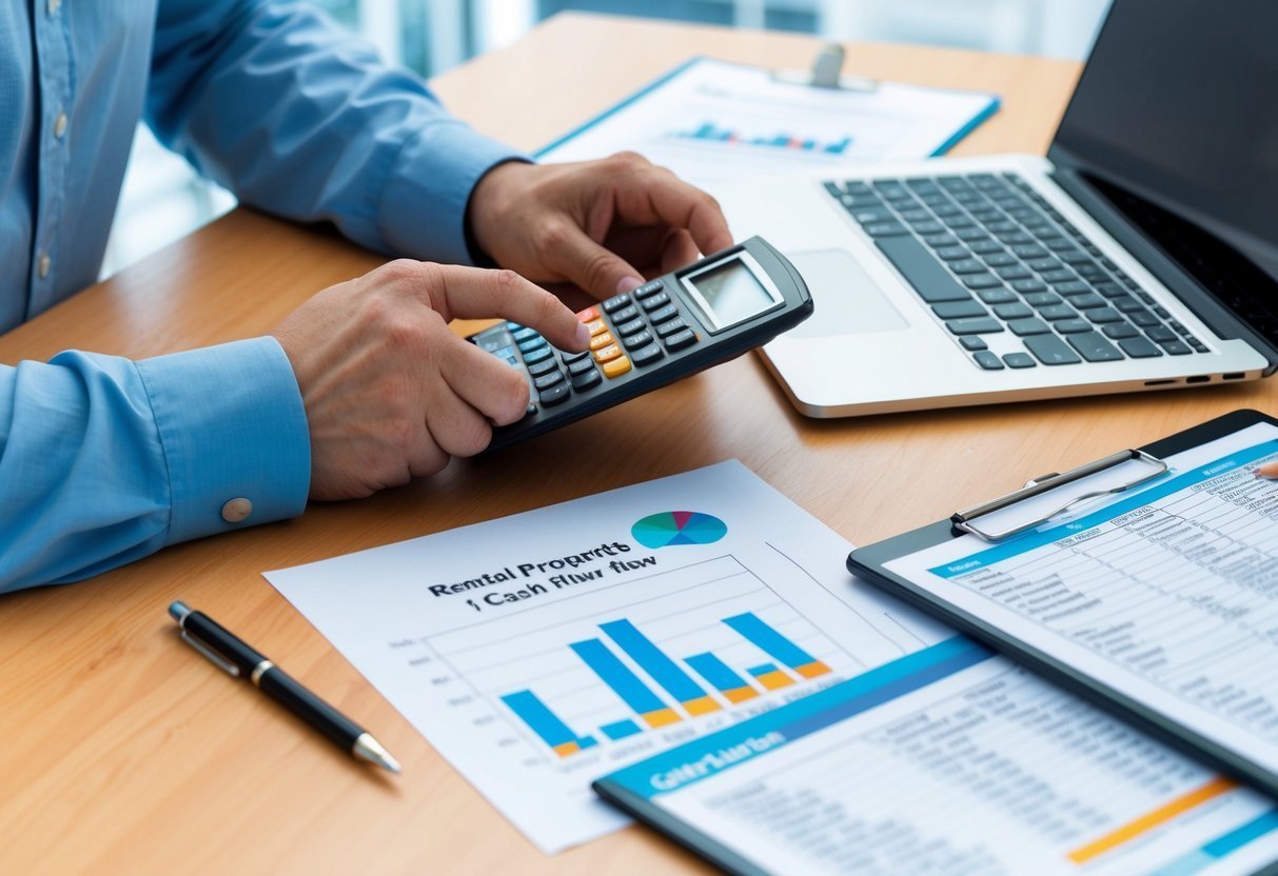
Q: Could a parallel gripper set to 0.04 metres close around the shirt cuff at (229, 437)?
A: no
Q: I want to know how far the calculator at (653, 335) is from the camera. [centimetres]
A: 90.2 centimetres
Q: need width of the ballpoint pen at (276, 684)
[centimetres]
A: 1.1 centimetres
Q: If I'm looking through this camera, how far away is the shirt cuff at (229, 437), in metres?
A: 0.860 metres
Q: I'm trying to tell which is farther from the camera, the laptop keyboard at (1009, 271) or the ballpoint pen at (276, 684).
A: the laptop keyboard
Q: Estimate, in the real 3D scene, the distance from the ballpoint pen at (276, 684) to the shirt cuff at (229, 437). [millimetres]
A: 140 millimetres
